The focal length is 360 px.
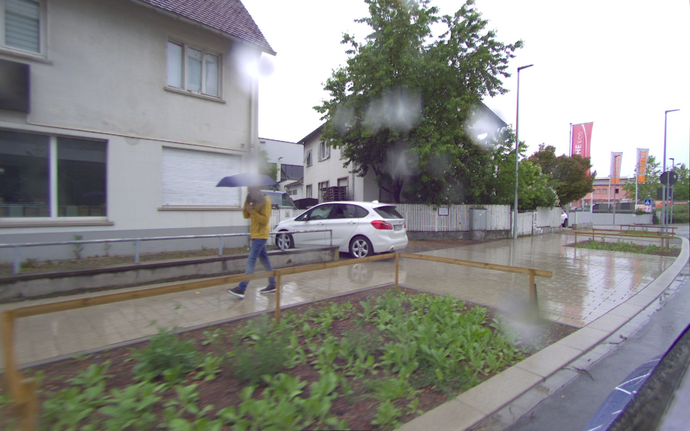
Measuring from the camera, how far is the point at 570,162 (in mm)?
22898

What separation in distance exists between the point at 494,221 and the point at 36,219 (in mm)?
16709

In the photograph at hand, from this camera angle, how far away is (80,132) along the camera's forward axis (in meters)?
8.64

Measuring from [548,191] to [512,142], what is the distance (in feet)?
13.1

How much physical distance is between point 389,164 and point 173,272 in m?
14.5

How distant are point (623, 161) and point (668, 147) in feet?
113

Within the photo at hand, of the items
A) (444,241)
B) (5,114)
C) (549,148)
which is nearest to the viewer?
(5,114)

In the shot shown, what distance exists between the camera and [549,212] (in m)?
21.9

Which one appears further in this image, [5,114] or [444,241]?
[444,241]

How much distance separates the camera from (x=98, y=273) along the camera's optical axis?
18.1 ft

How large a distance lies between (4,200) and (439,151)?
40.7 feet

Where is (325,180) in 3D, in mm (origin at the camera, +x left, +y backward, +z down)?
(1053, -25246, -2110)

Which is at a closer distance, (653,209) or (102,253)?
(102,253)

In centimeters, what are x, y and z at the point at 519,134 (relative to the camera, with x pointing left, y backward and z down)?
(-865, -1718, -356)

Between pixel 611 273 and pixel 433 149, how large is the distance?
7.22 meters

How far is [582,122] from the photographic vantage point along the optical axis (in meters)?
27.9

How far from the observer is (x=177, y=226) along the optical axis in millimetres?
10240

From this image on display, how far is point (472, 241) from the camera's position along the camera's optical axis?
48.7 feet

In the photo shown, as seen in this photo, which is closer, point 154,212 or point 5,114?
point 5,114

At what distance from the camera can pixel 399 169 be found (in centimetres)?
1719

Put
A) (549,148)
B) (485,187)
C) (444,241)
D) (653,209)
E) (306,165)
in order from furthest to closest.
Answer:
(653,209)
(306,165)
(549,148)
(485,187)
(444,241)

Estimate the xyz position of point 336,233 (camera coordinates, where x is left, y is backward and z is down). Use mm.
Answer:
(120, -9885, 587)

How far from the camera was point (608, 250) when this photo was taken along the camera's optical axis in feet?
43.4
